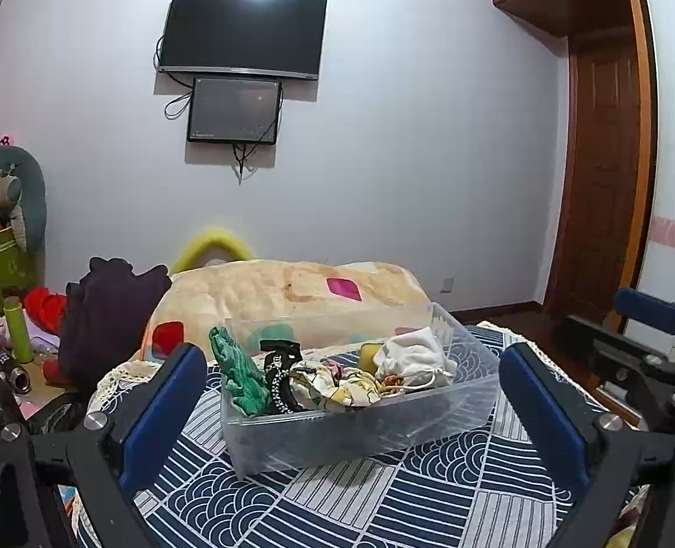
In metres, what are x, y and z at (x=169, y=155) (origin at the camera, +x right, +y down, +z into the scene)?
(-0.760, -0.514, 1.399)

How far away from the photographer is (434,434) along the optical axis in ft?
0.995

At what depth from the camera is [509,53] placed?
1711mm

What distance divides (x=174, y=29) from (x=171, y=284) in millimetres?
1159

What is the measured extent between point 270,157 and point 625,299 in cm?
155.3

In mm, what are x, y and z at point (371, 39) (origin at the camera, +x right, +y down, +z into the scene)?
(157, -1160, 1482)

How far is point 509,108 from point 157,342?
2.164 meters

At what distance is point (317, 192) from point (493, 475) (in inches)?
60.07

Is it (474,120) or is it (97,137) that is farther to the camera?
(474,120)

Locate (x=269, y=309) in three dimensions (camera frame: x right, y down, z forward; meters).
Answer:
(-0.151, 0.080, 0.780)

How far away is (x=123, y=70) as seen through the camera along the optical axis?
3.940ft

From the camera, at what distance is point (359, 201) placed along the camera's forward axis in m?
1.728

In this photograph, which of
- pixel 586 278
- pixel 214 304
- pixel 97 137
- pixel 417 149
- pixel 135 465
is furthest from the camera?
pixel 586 278

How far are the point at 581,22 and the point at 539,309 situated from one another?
2067 mm

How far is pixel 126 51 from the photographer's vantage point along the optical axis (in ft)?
3.845

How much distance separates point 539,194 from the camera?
2080 millimetres

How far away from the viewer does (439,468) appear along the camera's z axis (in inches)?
10.81

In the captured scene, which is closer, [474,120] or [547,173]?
[474,120]

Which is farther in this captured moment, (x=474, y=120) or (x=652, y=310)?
(x=474, y=120)

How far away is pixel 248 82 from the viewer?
133.8 centimetres

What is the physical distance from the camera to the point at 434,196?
1.844 meters

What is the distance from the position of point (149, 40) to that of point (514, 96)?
6.795ft

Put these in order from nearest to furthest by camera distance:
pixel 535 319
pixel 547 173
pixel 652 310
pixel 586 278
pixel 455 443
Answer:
pixel 652 310 → pixel 455 443 → pixel 586 278 → pixel 547 173 → pixel 535 319
